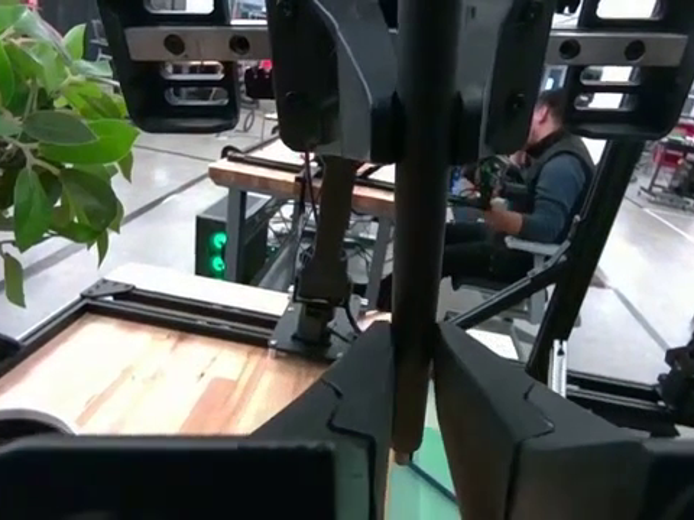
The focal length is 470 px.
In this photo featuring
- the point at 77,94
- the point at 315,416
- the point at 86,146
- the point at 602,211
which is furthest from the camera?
the point at 602,211

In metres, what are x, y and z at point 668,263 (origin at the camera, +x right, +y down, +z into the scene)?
(3.050, 0.034, 4.211)

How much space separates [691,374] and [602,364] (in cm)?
207.3

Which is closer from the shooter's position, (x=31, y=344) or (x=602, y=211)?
(x=602, y=211)

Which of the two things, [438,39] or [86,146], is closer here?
[438,39]

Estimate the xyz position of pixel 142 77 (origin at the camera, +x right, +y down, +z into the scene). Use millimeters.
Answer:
(-62, -56, 147)

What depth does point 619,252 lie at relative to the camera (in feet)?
14.219

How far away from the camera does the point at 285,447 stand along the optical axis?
3.5 cm

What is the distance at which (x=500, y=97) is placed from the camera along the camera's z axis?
0.422 feet

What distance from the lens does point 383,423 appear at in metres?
0.067

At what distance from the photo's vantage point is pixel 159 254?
3.036m

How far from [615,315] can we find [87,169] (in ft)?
11.406

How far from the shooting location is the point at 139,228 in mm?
3346

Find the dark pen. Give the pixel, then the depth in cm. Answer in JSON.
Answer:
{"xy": [427, 217], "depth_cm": 9.0}

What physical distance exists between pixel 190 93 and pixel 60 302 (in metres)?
2.695

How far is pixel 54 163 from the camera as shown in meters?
0.249

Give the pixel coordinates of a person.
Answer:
(547, 182)

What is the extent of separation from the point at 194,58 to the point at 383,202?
147.3 centimetres

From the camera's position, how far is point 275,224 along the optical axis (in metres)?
2.721
